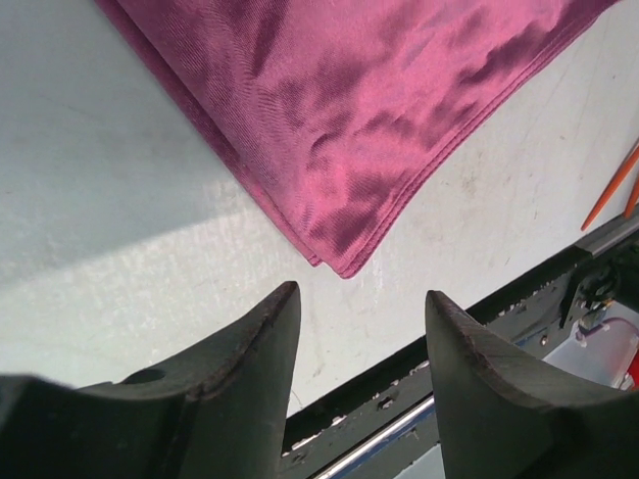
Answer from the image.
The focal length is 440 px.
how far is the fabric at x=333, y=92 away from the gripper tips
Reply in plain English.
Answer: The gap between the jaw tips and the fabric at x=333, y=92 is about 3.1 inches.
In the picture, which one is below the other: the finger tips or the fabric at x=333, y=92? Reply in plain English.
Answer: The finger tips appear below the fabric at x=333, y=92 in the picture.
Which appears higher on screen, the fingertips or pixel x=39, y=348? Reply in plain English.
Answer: In the image, the fingertips appear higher than pixel x=39, y=348.
